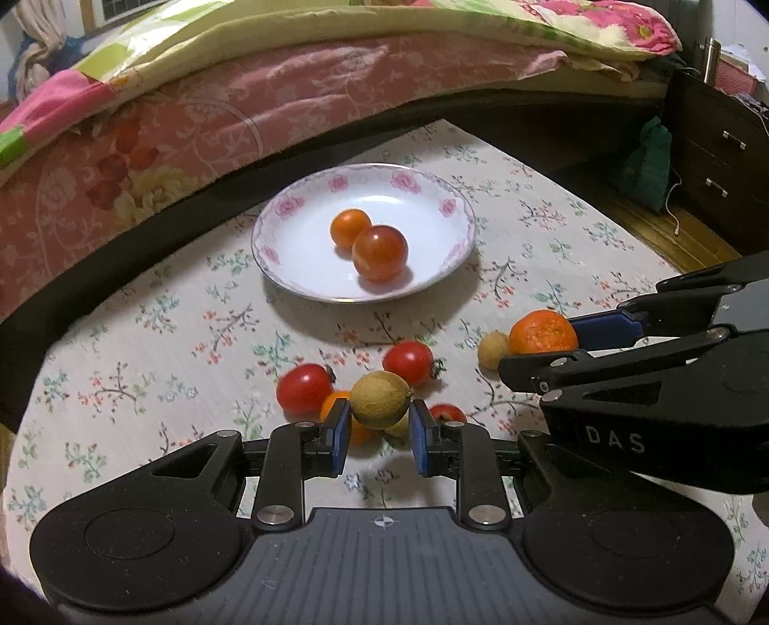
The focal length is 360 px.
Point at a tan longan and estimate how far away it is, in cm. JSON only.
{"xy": [379, 399], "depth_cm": 14.2}
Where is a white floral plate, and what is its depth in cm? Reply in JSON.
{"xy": [446, 211], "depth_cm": 30.2}
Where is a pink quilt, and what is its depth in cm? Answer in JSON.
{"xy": [192, 120], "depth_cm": 25.5}
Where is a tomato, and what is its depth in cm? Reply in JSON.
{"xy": [379, 252], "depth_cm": 24.6}
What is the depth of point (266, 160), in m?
0.315
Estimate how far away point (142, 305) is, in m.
0.276
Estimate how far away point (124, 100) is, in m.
0.206
